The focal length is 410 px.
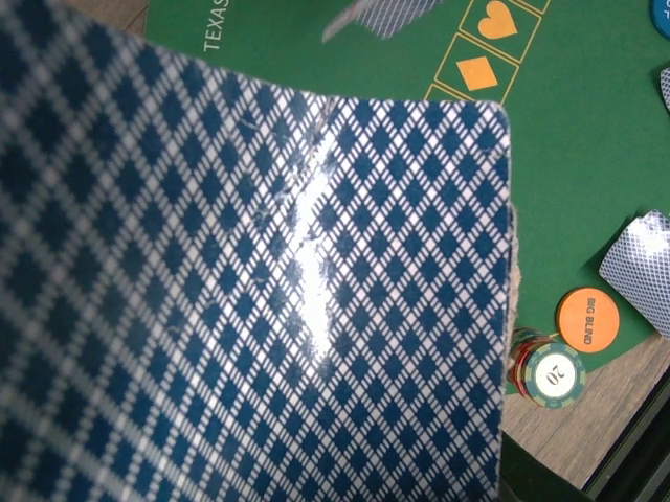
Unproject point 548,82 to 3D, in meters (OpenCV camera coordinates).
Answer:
(0.162, -0.134, 0.315)

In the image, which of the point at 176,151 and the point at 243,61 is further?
the point at 243,61

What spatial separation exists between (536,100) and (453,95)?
0.217ft

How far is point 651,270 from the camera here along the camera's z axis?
30.8 centimetres

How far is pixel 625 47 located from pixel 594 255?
0.556 feet

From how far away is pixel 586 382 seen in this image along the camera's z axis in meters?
0.31

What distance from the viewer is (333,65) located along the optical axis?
0.30 m

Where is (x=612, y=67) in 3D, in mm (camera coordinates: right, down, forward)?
(217, -148, 321)

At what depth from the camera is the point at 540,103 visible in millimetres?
314

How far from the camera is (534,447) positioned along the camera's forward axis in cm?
30.3

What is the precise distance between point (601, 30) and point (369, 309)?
38.5 cm

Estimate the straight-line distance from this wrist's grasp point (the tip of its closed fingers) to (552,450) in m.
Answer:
0.28

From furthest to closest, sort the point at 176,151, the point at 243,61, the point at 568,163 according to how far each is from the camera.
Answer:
1. the point at 568,163
2. the point at 243,61
3. the point at 176,151

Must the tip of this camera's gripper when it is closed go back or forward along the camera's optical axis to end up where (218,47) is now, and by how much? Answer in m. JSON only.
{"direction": "forward", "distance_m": 0.197}

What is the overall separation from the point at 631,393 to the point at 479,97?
0.838ft

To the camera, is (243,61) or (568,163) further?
(568,163)

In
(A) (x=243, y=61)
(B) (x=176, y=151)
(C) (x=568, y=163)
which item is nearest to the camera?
(B) (x=176, y=151)

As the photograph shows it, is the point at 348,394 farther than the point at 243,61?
No

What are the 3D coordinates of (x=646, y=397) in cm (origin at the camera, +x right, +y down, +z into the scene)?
(23.8, 11.1, 31.4)

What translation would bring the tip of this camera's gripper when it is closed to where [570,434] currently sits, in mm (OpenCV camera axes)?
(173, 101, 211)

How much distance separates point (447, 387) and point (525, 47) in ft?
1.12

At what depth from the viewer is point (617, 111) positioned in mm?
320

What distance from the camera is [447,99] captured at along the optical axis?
307mm

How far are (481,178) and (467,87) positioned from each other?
293 mm

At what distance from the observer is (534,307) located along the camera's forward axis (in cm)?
30.6

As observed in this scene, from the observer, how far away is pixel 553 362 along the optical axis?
24.7 cm

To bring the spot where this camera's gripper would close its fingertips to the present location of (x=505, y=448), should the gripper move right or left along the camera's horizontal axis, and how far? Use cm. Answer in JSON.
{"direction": "right", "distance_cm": 2.4}
